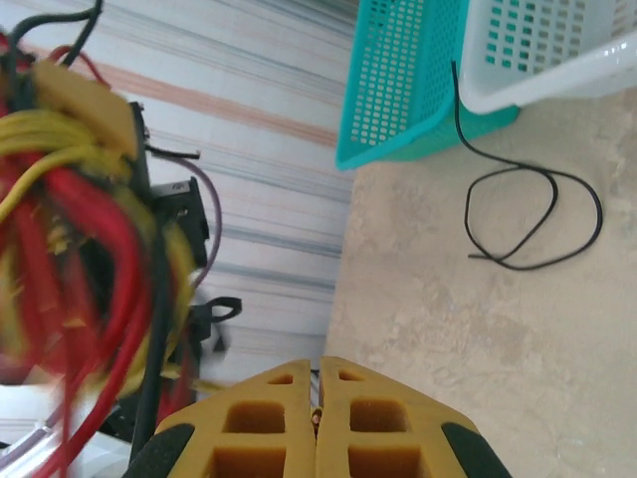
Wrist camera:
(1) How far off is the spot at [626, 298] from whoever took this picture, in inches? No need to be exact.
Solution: 11 in
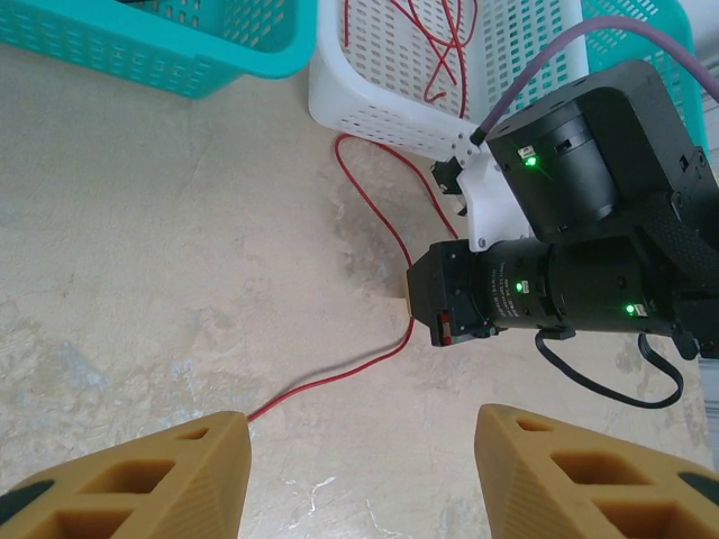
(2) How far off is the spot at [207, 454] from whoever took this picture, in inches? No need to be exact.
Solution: 3 in
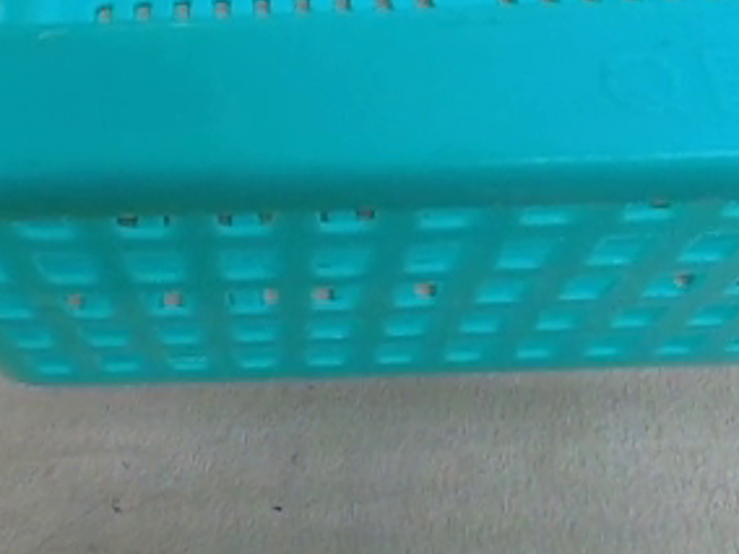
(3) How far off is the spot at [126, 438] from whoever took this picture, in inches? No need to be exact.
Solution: 7 in
